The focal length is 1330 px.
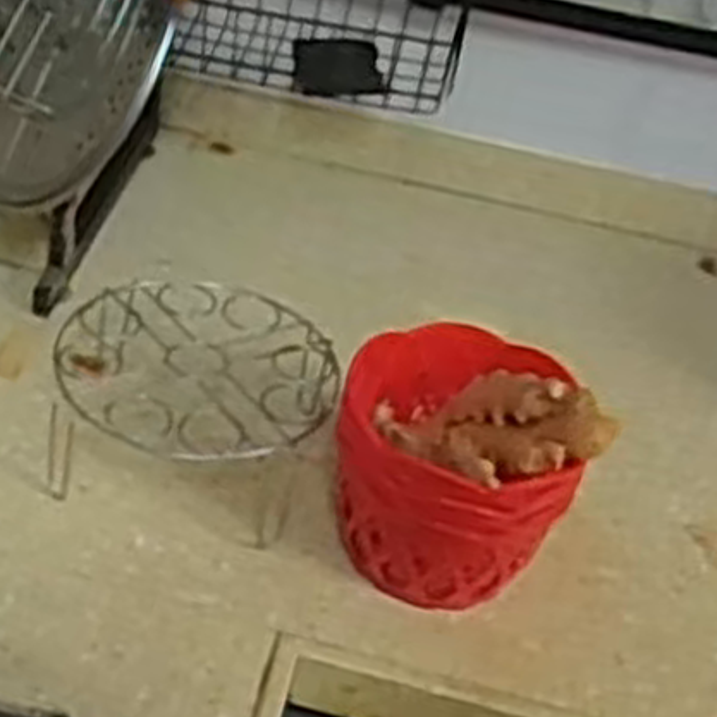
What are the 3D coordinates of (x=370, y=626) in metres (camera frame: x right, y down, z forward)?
(0.007, 0.165, 0.822)

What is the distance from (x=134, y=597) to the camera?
2.650 feet

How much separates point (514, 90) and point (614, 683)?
21.16 inches

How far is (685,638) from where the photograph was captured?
0.870m

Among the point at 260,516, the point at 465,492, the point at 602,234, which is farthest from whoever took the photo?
the point at 602,234

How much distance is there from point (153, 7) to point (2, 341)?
266mm

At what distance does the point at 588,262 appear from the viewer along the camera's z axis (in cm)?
122.0

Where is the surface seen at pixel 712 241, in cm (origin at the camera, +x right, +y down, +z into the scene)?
(30.8, -10.2, 122.6)

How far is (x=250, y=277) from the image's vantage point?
1125 millimetres

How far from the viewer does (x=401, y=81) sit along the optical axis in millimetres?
1112

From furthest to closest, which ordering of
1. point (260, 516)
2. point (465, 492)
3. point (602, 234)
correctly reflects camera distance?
point (602, 234), point (260, 516), point (465, 492)

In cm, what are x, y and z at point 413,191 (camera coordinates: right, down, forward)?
(4.8, -15.1, 123.3)

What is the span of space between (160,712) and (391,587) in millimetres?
171

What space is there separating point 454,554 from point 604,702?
5.01 inches

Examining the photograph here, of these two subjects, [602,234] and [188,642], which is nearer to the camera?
[188,642]

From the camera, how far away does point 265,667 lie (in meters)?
0.787

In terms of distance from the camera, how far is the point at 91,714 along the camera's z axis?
73.4 centimetres

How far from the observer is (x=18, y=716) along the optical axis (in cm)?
73.7

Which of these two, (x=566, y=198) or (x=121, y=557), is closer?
(x=121, y=557)

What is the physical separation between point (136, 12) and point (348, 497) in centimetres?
37.4

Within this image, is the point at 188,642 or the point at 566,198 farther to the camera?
the point at 566,198

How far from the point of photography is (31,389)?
93.3cm

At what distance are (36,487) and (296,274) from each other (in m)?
0.353
